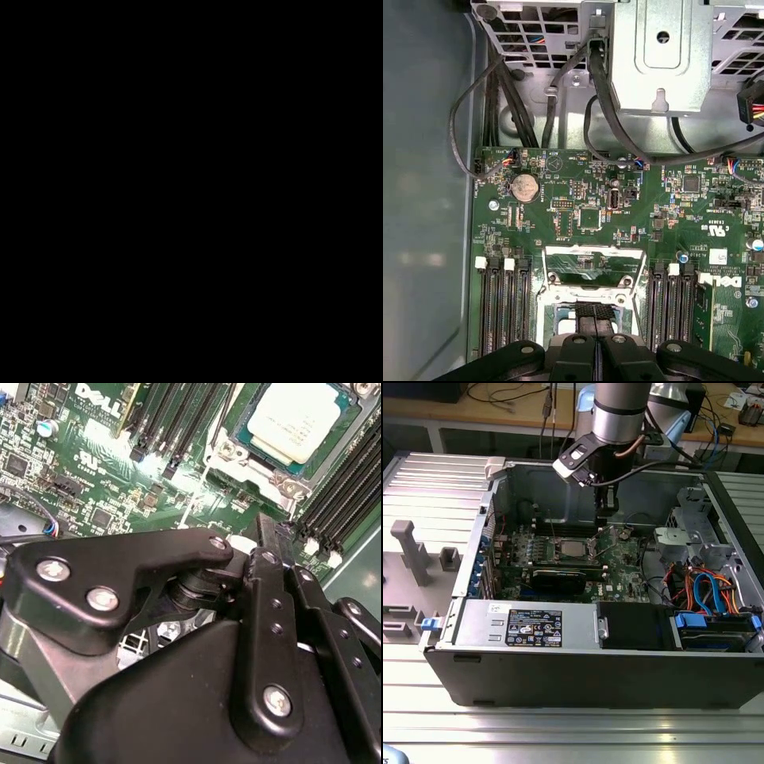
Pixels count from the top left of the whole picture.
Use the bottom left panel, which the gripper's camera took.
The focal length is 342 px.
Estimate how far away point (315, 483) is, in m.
0.22
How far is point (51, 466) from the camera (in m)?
0.21
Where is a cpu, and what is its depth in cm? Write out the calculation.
Pixel: (299, 411)
Edges: (264, 393), (326, 435)
Size in pixels = √((326 - 264)² + (435 - 393)²) = 75 px
Actual size ≈ 4.3 cm
Distance from the camera = focal length · actual size / size in pixels = 342 · 4.3 / 75 = 19.6 cm
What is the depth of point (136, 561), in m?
0.09
